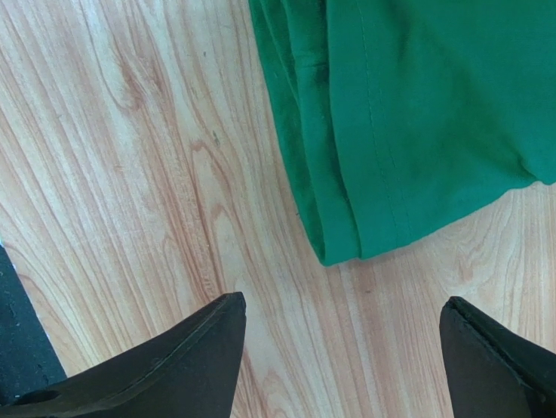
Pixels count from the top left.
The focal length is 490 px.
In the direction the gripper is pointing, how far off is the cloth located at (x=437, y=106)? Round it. 7 centimeters.
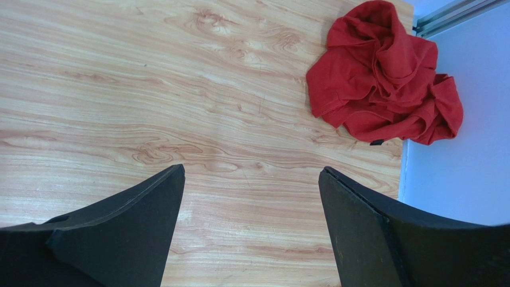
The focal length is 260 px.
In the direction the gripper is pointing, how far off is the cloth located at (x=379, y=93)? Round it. 20 centimeters.
